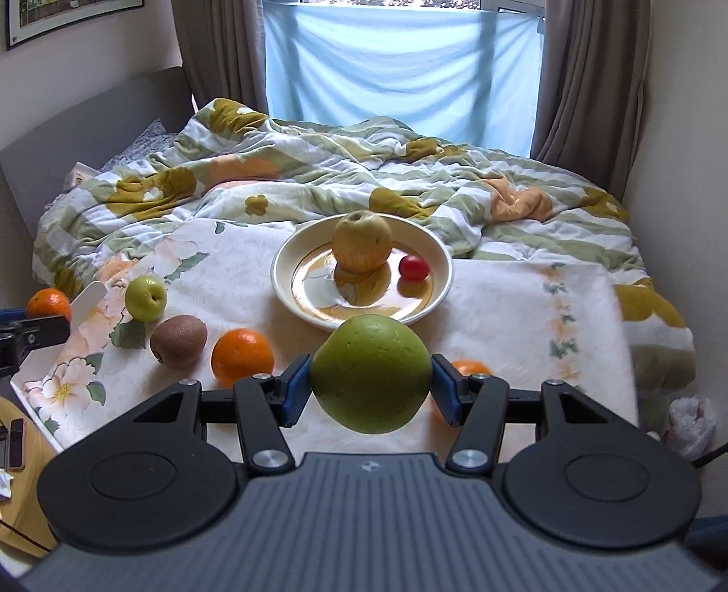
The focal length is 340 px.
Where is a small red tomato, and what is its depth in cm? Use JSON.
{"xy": [413, 268], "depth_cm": 37.3}
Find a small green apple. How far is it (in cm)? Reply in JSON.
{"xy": [145, 298], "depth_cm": 31.9}
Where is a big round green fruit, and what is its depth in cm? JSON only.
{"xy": [370, 377], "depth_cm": 11.2}
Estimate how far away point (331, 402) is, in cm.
11.8
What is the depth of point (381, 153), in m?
1.10
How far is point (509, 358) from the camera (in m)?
0.31
